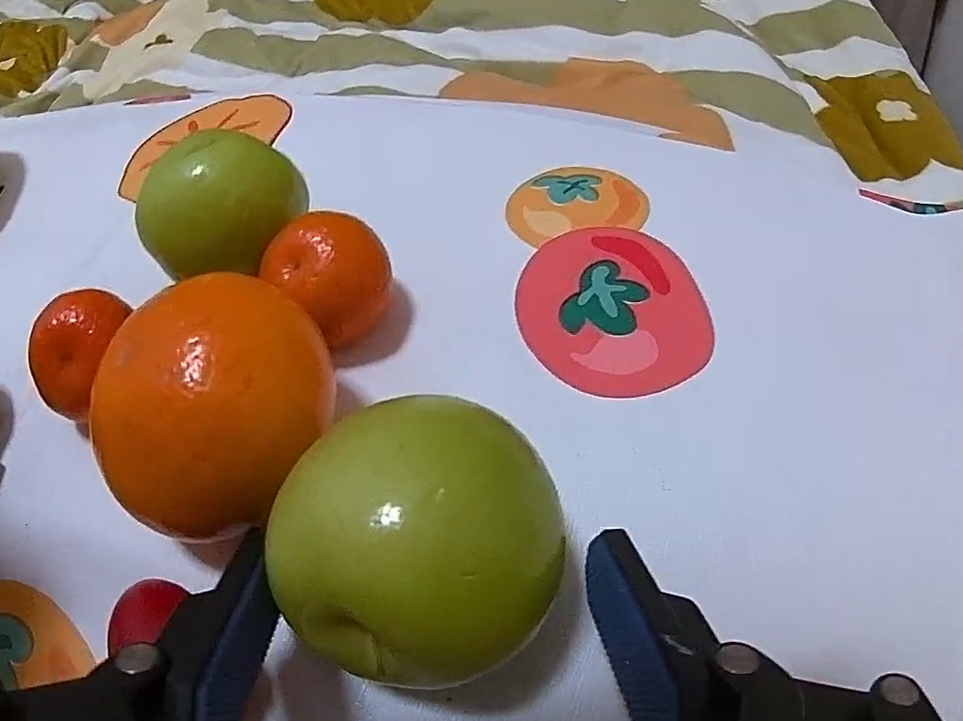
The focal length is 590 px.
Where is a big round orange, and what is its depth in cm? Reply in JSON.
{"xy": [212, 400], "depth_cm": 10.9}
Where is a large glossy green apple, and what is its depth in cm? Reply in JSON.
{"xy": [416, 536], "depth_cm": 8.6}
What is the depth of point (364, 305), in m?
0.153
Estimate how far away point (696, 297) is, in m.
0.163
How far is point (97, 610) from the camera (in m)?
0.133
